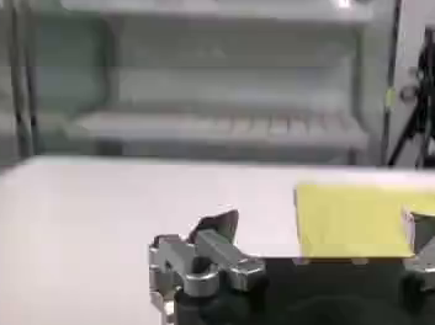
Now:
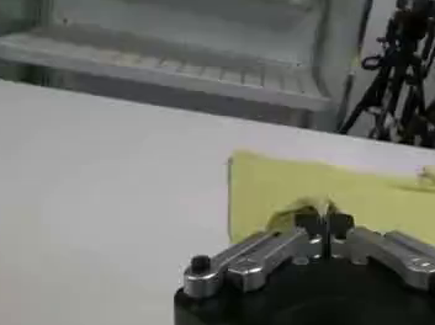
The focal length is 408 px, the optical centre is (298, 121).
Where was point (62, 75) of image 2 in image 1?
[133, 144]
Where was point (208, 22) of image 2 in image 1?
[253, 80]
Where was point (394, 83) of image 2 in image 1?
[433, 110]
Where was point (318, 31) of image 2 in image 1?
[353, 72]
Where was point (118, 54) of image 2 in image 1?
[179, 120]
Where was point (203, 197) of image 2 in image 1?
[267, 233]
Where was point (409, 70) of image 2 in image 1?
out of view
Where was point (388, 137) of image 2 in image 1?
out of view
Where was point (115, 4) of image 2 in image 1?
[170, 76]
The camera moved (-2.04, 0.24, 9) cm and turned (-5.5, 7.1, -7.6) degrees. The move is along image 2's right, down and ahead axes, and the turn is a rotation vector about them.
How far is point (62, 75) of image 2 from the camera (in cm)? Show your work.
Match in image 1: (133, 144)
Lens distortion: small
Without the rotation = (133, 144) rotated by (5.5, -7.1, 7.6) degrees = (71, 78)
Disparity in x = 71 - 62 = 9 px, too small to triangulate
Depth by eye: about 136.1 cm
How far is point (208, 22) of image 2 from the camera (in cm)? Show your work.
Match in image 1: (253, 80)
Lens distortion: small
Without the rotation = (253, 80) rotated by (5.5, -7.1, 7.6) degrees = (209, 29)
Disparity in y = 29 - 22 = 7 px, too small to triangulate
Depth by eye: about 141.2 cm
